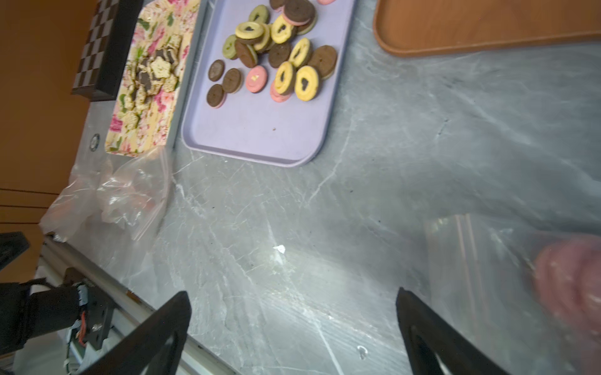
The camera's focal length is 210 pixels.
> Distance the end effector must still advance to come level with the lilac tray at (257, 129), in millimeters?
190 millimetres
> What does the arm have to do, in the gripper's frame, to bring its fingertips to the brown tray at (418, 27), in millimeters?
Right: 106 millimetres, up: 119 millimetres, forward: 157 millimetres
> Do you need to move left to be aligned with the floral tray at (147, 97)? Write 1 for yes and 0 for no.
1
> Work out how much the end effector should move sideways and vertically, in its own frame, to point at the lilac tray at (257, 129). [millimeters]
Left: 45 millimetres, up: 29 millimetres
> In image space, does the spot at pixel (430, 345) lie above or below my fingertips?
Below
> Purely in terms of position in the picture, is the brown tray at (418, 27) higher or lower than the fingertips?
Higher
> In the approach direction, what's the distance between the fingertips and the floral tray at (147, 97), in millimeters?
339 millimetres
